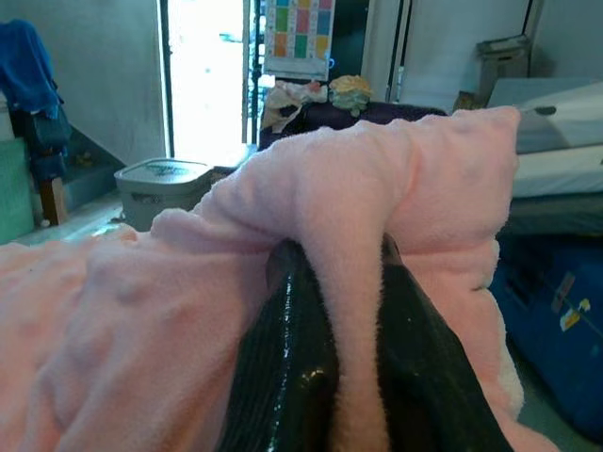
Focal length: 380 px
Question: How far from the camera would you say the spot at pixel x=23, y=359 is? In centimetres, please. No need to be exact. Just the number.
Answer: 13

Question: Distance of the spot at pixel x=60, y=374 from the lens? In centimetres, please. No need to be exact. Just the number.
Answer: 11

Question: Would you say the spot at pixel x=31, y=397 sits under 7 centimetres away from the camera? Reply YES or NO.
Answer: NO.

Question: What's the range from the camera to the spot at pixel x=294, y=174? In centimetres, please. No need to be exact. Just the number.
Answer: 9

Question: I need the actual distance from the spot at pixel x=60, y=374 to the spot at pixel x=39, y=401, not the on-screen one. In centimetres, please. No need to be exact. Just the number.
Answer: 1

